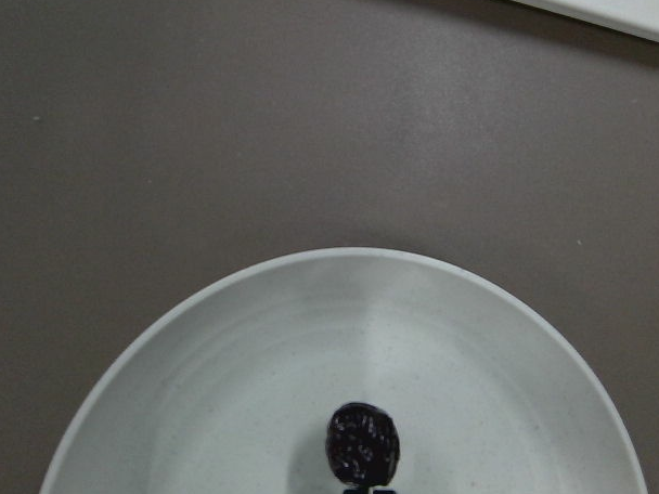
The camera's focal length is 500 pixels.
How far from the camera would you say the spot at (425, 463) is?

184 millimetres.

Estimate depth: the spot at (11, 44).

193 millimetres.

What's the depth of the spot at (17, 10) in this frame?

196 millimetres.

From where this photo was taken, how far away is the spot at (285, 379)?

182 millimetres.

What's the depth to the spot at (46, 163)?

188 millimetres.

